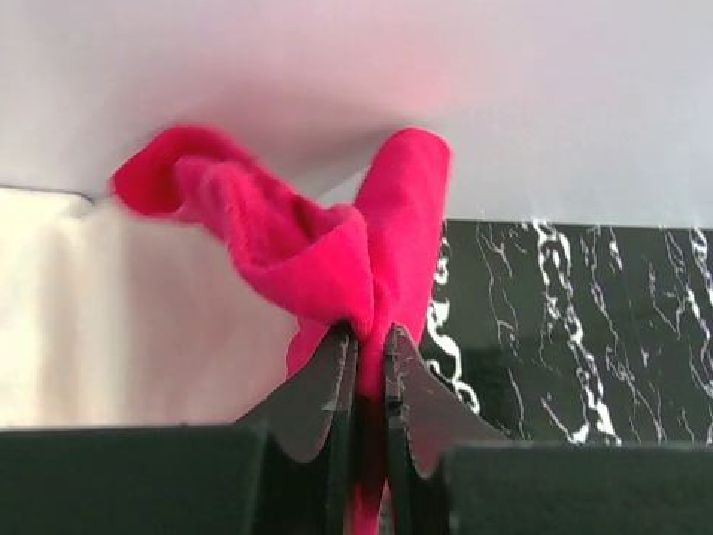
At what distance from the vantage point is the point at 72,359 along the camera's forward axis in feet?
1.013

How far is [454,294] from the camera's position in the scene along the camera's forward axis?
46.5 cm

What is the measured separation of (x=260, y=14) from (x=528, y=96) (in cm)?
15.0

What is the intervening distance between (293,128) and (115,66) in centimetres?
9.4

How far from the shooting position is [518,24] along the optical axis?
0.238 metres

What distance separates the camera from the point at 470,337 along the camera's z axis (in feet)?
1.504

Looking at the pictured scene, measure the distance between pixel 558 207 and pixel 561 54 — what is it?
25.0 cm

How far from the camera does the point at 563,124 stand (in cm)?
33.5

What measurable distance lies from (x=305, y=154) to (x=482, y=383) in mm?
231

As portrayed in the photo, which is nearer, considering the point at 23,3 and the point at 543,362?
the point at 23,3

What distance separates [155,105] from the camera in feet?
0.882

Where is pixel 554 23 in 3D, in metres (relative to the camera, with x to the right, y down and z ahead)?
(0.083, -0.103, 0.239)

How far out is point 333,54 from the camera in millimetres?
246

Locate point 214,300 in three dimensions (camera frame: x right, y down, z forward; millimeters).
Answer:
(-84, 19, 347)

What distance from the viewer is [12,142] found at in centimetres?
28.5

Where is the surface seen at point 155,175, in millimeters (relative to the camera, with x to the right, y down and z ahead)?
(-99, -46, 291)

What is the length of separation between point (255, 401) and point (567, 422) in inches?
10.77

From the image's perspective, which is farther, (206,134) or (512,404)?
(512,404)

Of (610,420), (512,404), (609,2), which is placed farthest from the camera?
(610,420)

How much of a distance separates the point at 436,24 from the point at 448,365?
275mm

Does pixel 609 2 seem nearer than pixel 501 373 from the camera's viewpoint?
Yes

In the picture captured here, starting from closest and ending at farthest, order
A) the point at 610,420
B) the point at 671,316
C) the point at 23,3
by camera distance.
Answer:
the point at 23,3, the point at 610,420, the point at 671,316

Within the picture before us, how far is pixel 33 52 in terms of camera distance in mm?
224
